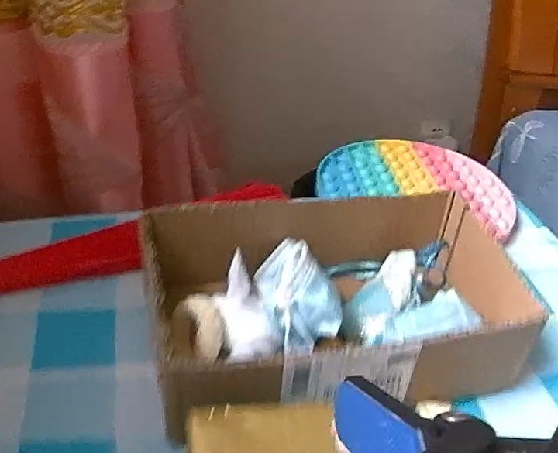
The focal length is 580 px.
Input: For this image, determine the depth of the spot at x=259, y=420. Use cm.
Output: 24.6
Input: For this image, determine the depth of the spot at x=106, y=245. Use cm.
Output: 42.8
Input: For this image, determine the depth of the spot at x=65, y=125. Use cm.
Output: 51.1
Input: For this image, determine the depth of the spot at x=531, y=94. Use cm.
Output: 110.0
Input: For this image, determine the depth of the spot at x=246, y=160. Use cm.
Output: 125.2
Input: For this image, determine the depth of the spot at x=60, y=55. Use cm.
Output: 46.9
Input: Determine whether the spot at x=304, y=166 is located at a distance greater than 200 centimetres from the camera. (yes/no)
Output: no
Input: Give the 3D distance separating the spot at x=259, y=420 and the spot at x=304, y=166. Use cm.
Output: 107.4
